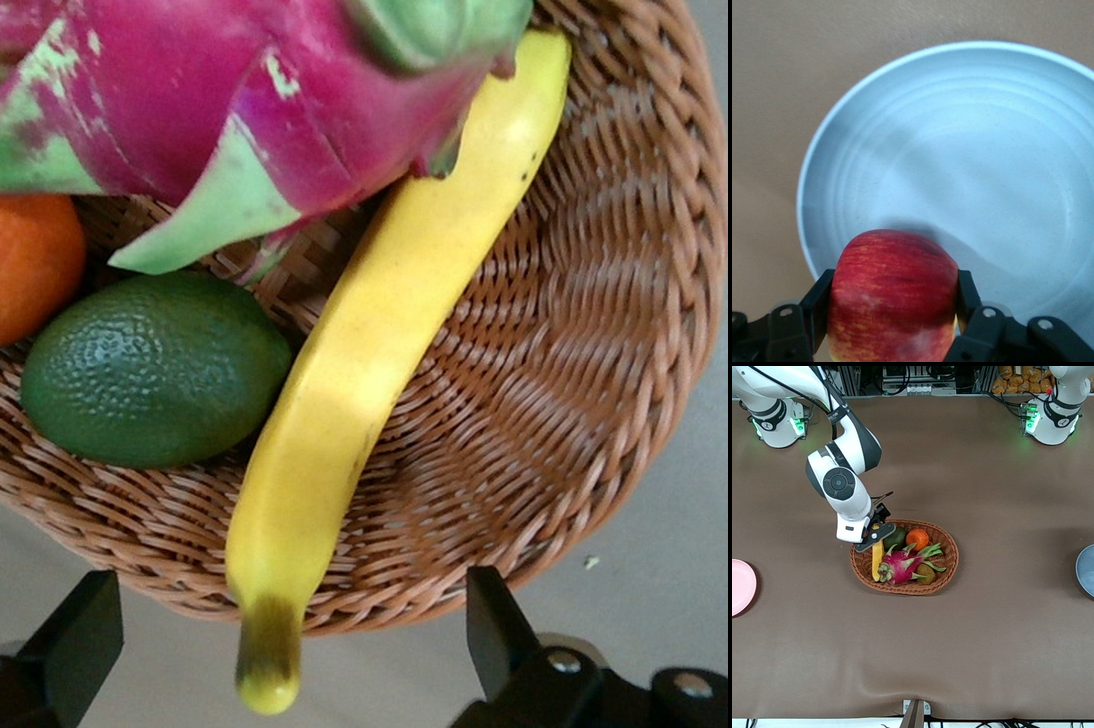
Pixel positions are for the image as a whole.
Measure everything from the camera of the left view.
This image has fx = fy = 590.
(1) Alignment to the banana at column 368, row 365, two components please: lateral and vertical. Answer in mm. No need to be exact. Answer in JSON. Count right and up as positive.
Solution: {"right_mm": 22, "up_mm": 58}
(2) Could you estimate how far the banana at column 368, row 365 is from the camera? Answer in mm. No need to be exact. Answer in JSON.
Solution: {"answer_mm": 181}
